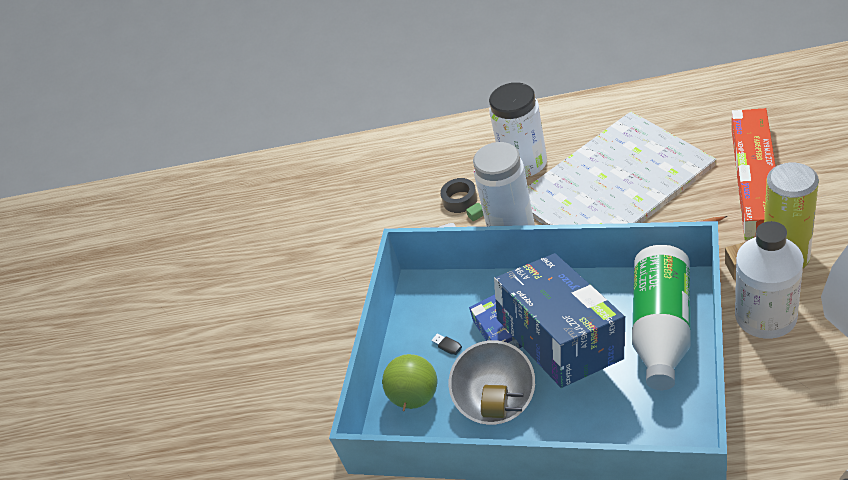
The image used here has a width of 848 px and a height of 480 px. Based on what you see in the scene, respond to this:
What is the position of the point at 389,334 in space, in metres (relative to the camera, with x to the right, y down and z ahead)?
(-0.042, 0.116, 1.196)

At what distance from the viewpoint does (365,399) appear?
1.120 m

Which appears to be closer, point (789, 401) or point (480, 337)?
point (789, 401)

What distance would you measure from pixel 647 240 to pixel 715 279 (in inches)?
4.40

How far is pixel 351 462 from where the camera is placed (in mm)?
1057

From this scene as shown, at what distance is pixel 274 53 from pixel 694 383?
228.0cm

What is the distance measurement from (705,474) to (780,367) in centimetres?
17.5

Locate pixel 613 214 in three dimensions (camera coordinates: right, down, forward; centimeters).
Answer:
(24.1, -3.2, 124.0)

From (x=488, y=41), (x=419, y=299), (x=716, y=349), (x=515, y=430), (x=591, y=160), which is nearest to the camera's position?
(x=716, y=349)

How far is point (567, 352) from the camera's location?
39.51 inches

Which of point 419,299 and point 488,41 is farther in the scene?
point 488,41

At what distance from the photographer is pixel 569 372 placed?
1.021m

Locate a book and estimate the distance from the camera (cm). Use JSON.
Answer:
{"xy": [618, 176], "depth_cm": 128.4}

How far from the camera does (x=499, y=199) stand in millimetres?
1165

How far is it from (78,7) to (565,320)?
9.964 feet

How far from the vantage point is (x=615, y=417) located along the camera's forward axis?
1.052m

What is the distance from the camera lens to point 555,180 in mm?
1304

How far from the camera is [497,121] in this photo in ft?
4.162
